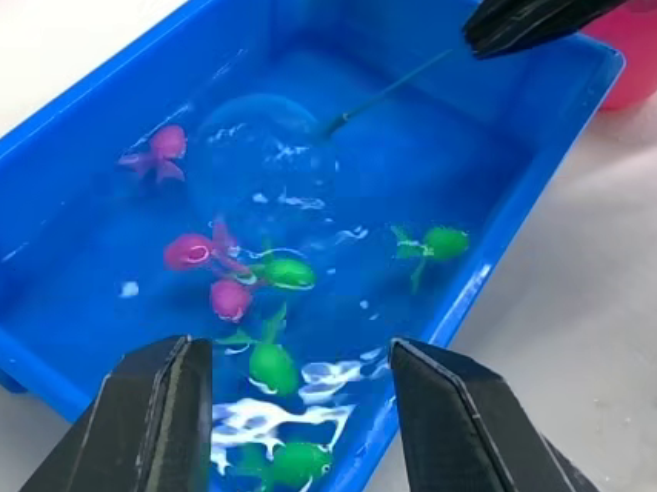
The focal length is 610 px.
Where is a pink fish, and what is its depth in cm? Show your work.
Pixel: (168, 143)
Edge pixels: (130, 153), (183, 153)
Apparent size = 183 - 130 = 53 px
True size ≈ 2.8 cm
Depth = focal length · true size / apparent size = 610 · 2.8 / 53 = 32.2 cm
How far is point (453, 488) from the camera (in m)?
0.072
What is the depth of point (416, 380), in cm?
8.7
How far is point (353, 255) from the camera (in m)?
0.298
